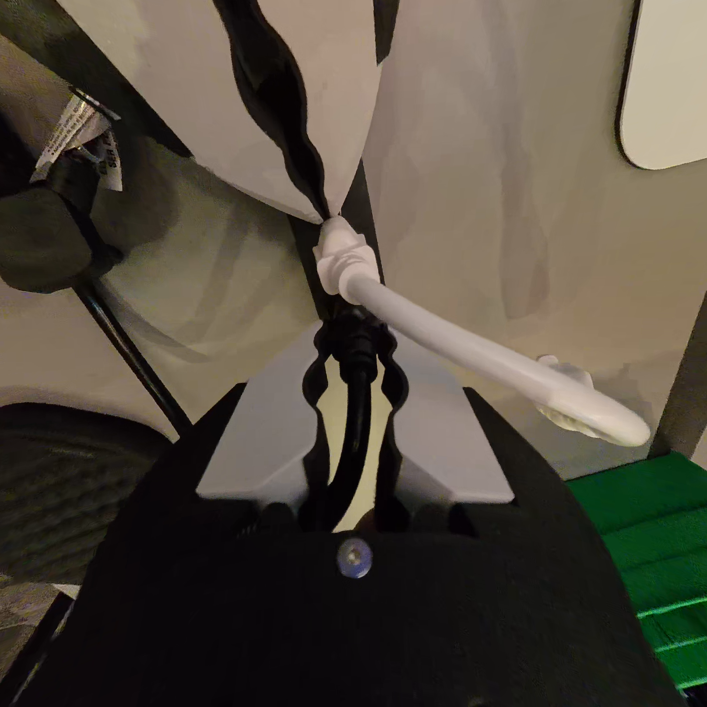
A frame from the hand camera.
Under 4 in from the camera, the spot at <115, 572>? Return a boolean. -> True
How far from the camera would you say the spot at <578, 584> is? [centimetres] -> Approximately 5 cm
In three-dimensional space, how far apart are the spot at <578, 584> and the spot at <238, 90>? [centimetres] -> Approximately 13 cm
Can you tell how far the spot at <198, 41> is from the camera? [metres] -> Approximately 0.07 m
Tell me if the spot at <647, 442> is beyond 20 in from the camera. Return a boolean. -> False
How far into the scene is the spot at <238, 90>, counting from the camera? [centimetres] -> Approximately 8 cm
